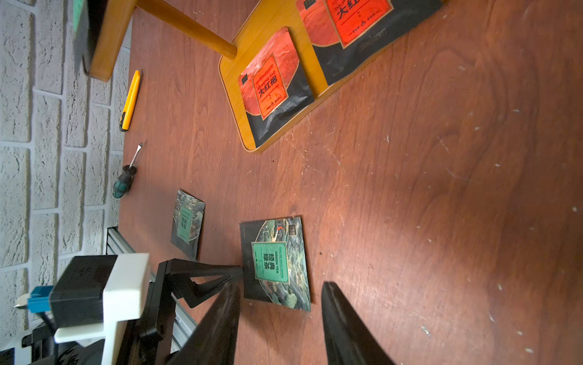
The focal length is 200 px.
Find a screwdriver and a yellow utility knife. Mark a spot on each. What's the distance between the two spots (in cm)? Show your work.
Screwdriver: pixel (122, 185), depth ≈ 48.7 cm
Yellow utility knife: pixel (132, 94), depth ≈ 47.5 cm
Offset across the image ≈ 20.0 cm
Depth offset = 48.7 - 47.5 = 1.2 cm
Total distance = √(offset across the image² + depth offset²) = √(20.0² + 1.2²) = 20.0 cm
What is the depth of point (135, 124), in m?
0.488
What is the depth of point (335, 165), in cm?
18.0
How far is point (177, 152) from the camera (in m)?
0.354
